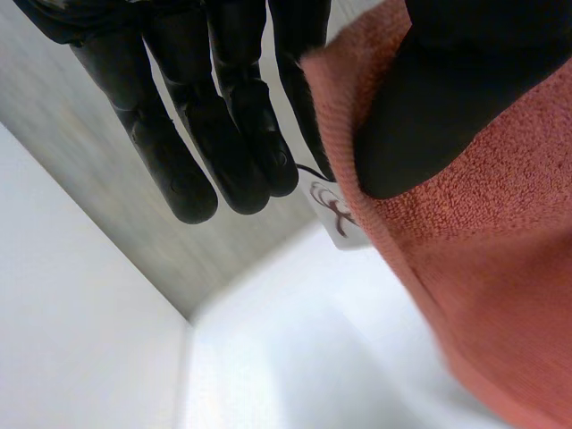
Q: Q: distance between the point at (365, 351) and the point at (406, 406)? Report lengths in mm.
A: 94 mm
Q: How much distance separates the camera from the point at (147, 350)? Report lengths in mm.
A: 492 mm
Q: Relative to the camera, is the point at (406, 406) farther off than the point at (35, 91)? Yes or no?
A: no
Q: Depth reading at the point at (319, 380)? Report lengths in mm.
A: 418 mm
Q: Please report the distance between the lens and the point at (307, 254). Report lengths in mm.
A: 651 mm
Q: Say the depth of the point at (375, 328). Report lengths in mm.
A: 438 mm
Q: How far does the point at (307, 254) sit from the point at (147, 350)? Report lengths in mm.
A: 308 mm
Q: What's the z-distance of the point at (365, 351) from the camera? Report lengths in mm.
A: 415 mm
